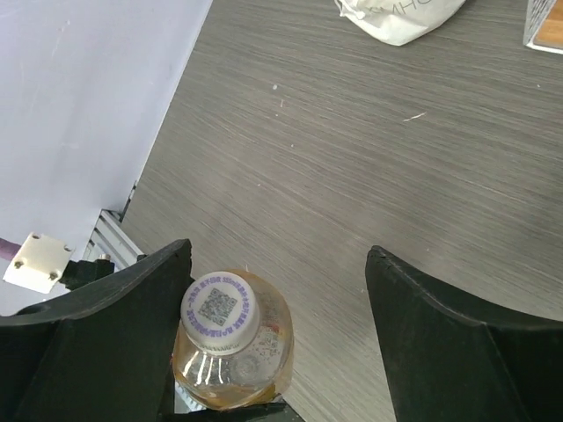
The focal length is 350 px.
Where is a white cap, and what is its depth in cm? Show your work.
Location: (220, 305)
Opposite edges: (207, 274), (233, 352)
Apparent size = √((233 - 207)² + (352 - 274)²) = 82 px
Physical size ≈ 3.2 cm
Depth = focal length × physical size / apparent size = 350 × 3.2 / 82 = 13.7 cm
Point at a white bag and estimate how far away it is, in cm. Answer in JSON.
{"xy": [396, 22], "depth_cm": 35.9}
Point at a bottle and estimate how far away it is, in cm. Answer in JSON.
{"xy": [233, 347], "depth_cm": 12.8}
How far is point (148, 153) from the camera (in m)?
0.707
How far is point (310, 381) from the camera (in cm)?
40.9
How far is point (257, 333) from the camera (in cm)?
13.7
